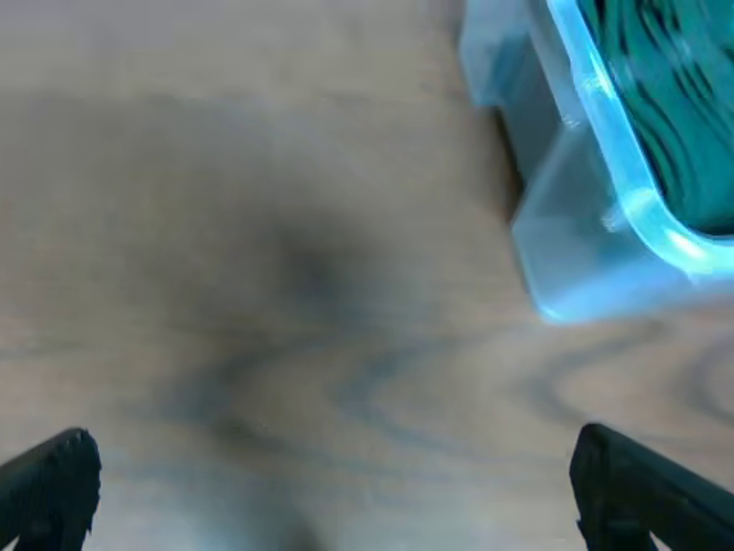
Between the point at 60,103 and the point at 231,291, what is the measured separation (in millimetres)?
195

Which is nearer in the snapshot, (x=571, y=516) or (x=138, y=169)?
(x=571, y=516)

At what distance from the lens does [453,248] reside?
0.333 m

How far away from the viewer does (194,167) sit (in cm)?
33.2

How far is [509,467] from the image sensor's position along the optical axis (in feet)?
0.935

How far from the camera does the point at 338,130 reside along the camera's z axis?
358 mm

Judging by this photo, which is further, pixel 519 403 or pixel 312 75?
pixel 312 75

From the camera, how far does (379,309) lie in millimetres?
310

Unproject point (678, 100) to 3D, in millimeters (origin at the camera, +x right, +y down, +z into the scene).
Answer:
(140, -79, 236)

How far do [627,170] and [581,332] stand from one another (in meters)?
0.146

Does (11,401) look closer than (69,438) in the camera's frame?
No

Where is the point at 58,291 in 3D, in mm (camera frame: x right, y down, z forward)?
(-188, 10, 287)

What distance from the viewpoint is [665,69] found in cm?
23.9

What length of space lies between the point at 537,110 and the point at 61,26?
0.357 meters

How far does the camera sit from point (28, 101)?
33.5cm

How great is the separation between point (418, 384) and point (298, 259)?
10.7 centimetres

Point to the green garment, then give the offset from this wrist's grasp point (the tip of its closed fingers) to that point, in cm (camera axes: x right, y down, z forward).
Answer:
(704,106), offset (16.2, -11.1, 14.3)

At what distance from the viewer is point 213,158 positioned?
336 mm
